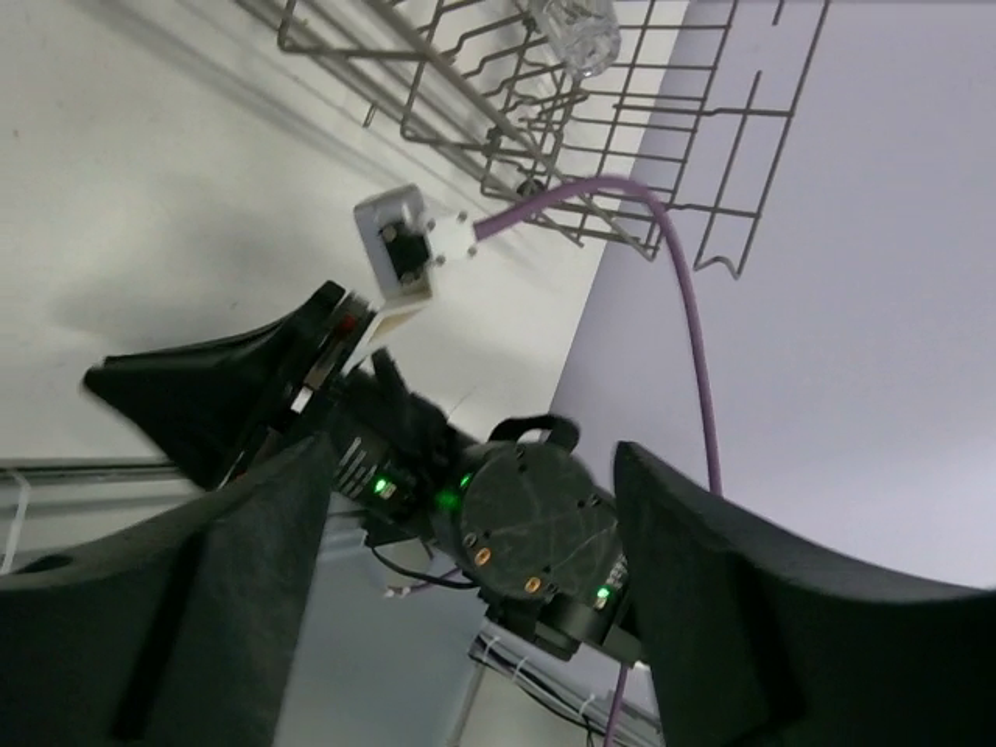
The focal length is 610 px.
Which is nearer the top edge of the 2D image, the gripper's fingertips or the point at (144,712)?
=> The gripper's fingertips
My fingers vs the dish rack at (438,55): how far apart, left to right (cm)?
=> 2 centimeters to the left
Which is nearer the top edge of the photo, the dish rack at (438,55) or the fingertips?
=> The dish rack at (438,55)
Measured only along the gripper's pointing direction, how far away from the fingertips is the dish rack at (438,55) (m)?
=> About 0.20 meters
